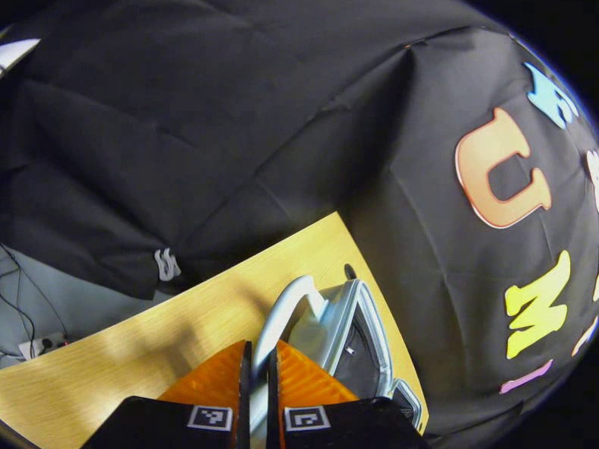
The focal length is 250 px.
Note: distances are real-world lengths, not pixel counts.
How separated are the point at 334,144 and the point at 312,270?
1.320ft

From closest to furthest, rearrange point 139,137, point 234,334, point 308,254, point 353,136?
point 234,334 < point 308,254 < point 139,137 < point 353,136

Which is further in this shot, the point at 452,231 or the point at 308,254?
the point at 452,231

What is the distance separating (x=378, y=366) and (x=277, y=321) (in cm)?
24.3

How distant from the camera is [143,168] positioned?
514 millimetres

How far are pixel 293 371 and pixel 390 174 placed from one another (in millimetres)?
557

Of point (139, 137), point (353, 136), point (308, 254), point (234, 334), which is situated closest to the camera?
point (234, 334)

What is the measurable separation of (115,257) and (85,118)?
526 millimetres

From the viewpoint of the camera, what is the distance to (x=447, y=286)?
1.786ft

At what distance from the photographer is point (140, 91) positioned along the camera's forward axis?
1.195 ft

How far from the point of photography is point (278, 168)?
2.086ft

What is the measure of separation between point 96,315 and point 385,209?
977mm

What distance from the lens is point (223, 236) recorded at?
734 mm

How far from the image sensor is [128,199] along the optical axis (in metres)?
0.559

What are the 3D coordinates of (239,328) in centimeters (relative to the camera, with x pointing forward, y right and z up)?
(18.5, -5.0, -10.1)

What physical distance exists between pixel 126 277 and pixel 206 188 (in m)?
0.461

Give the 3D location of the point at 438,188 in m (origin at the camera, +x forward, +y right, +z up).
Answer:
(0.521, 0.341, 0.106)

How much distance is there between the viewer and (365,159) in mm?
579

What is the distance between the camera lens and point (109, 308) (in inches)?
23.96

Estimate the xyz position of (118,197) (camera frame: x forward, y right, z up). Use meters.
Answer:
(0.544, -0.503, 0.101)

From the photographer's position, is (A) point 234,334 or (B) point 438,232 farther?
(B) point 438,232

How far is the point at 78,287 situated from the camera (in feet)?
1.795

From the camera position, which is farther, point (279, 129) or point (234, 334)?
point (279, 129)
